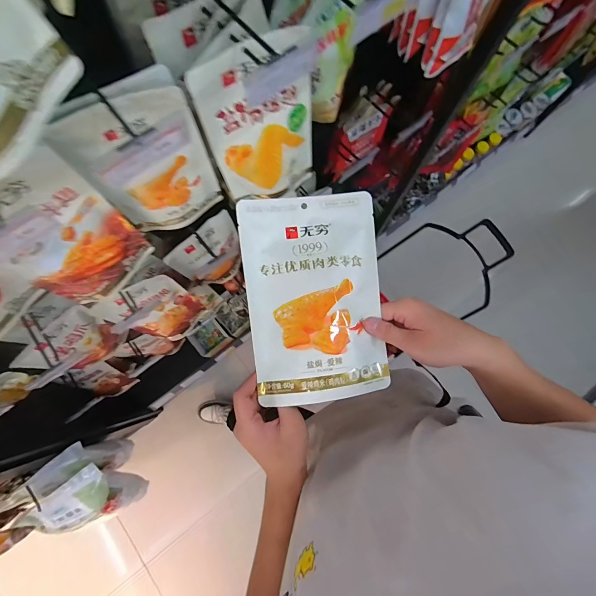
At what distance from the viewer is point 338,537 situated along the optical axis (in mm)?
254

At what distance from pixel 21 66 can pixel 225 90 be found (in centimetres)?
24.2

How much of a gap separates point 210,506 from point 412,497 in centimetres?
179.7

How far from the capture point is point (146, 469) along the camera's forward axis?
1537 millimetres

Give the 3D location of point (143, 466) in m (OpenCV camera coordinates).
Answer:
(-0.750, 0.820, 1.525)

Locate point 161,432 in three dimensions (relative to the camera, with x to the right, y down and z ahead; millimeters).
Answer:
(-706, 699, 1628)

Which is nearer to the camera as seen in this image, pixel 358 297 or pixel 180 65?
pixel 358 297

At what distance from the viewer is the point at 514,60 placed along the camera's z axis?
96.0 centimetres

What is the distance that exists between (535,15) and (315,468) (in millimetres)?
1243

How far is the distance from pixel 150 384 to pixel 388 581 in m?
1.260

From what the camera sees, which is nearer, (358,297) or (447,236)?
(358,297)

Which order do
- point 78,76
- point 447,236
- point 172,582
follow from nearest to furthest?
1. point 78,76
2. point 447,236
3. point 172,582

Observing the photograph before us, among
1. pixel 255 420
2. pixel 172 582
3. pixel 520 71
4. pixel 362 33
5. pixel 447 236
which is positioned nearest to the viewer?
pixel 255 420

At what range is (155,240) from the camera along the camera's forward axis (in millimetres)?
819

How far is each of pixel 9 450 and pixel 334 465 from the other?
0.893 meters

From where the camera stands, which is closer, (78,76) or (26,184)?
(78,76)

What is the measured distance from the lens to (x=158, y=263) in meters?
0.739

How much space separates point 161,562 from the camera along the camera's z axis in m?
1.436

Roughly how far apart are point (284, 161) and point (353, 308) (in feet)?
0.959

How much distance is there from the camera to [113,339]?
81.2 cm

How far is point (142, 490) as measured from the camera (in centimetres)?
109.4

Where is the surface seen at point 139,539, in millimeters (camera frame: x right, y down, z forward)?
(-714, 1083, 1412)

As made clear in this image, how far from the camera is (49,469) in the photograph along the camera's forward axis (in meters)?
0.826
